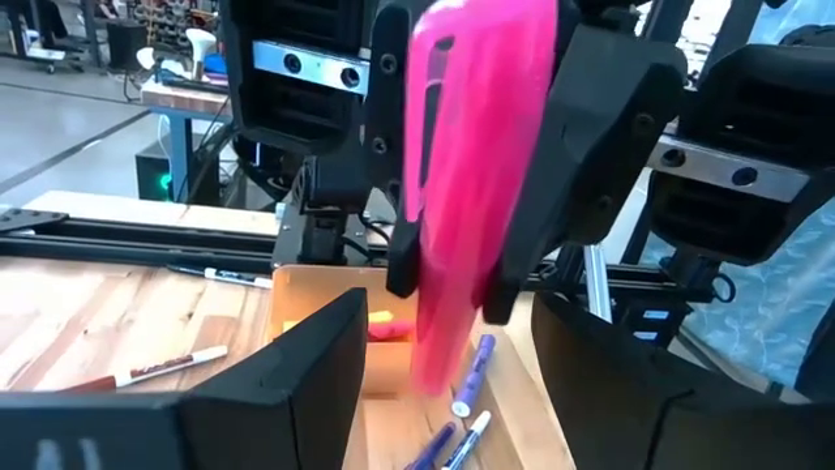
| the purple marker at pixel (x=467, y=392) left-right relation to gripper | right |
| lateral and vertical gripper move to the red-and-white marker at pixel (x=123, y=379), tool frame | left 10.5 inches / down 7.1 inches |
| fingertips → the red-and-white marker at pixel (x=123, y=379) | 14.9 inches |
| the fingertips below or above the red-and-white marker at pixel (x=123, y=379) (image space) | above |
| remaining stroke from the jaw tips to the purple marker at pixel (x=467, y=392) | 9.5 inches |
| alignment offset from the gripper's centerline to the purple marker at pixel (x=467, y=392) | right 1.4 inches / down 8.9 inches |
